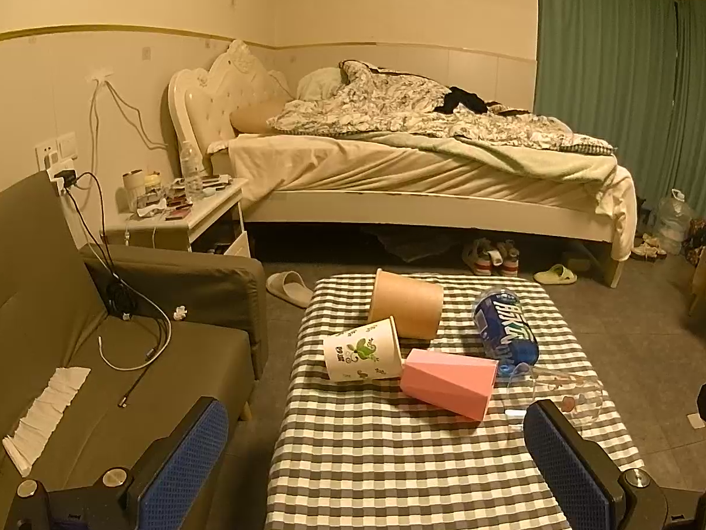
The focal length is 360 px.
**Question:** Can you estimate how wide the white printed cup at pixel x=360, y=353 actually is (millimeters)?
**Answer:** That'd be about 56 mm.

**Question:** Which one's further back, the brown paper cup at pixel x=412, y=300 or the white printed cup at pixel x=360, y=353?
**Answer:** The brown paper cup, I'd say.

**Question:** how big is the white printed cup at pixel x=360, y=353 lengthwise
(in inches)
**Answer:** Roughly 3.2 in at its longest.

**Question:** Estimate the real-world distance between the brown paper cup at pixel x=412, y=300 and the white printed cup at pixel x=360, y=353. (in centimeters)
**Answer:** Somewhere around 9.9 cm.

